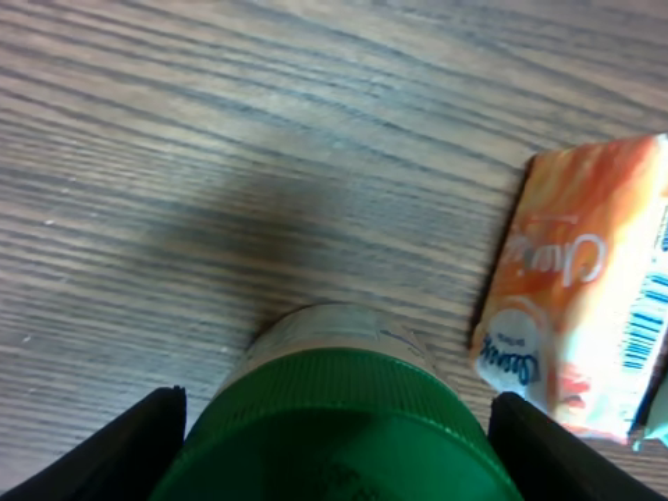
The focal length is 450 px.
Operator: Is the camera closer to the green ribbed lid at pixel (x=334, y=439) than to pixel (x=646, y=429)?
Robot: yes
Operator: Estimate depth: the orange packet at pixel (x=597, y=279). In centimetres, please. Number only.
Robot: 10.6
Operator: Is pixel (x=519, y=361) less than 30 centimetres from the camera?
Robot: yes
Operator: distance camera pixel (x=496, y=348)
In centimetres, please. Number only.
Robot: 13.5
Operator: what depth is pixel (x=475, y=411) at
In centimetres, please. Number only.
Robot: 16.0
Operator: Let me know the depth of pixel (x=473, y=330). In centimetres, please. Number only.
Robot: 15.7
